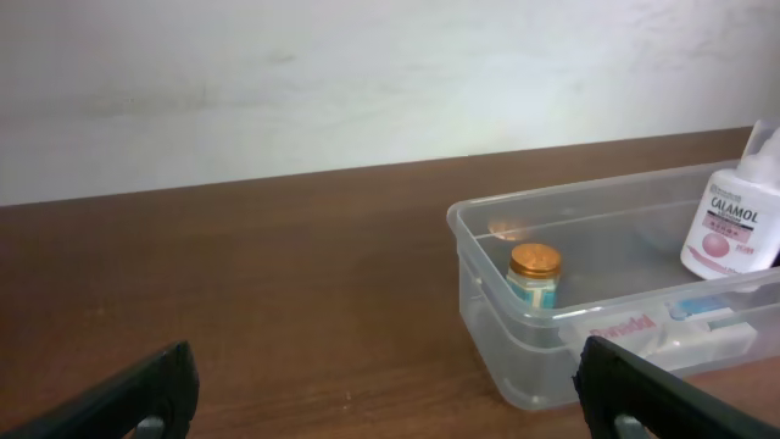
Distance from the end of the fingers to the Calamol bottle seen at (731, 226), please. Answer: 14.7 in.
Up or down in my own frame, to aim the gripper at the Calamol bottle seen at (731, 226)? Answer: Down.
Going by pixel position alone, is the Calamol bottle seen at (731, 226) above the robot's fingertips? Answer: Yes.
